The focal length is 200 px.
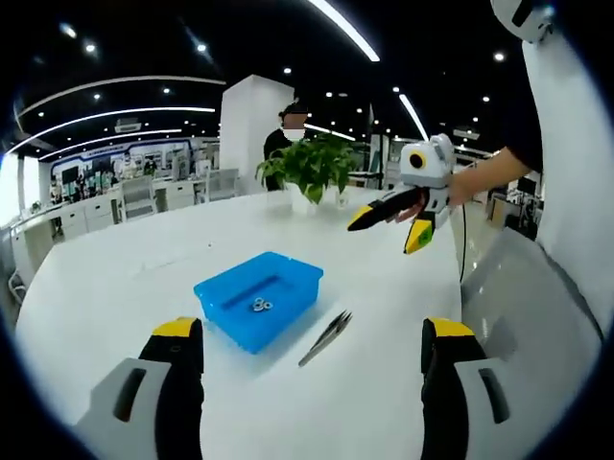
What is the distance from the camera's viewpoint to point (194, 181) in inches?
91.92

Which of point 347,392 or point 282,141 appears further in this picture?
point 282,141

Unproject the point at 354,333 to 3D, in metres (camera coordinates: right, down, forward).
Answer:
(0.060, 0.142, 0.251)

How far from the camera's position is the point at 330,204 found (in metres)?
1.069

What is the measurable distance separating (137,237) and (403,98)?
468.7cm

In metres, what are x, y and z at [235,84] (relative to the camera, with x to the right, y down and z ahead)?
(-1.432, -2.759, 2.906)

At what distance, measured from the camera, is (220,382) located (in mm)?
157

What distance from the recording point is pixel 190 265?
391 millimetres

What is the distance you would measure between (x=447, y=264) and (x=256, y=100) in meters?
3.583

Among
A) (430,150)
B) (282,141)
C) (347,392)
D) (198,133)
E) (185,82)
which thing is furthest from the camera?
(198,133)

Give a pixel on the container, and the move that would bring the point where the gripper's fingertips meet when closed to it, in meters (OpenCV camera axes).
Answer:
(289, 264), offset (-0.042, 0.001, 0.231)

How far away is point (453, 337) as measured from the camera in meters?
0.069

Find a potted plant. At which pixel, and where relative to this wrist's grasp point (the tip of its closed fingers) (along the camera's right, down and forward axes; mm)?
(313, 167), offset (3, -277, 560)

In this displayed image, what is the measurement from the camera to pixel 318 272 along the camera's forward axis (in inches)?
12.33

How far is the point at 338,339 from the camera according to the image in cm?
23.9

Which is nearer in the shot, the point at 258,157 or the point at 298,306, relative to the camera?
the point at 298,306

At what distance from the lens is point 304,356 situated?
21.1 cm

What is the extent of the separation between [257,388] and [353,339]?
140mm

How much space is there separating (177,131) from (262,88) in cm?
332.3

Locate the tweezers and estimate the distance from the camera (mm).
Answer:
[326, 337], 243 mm
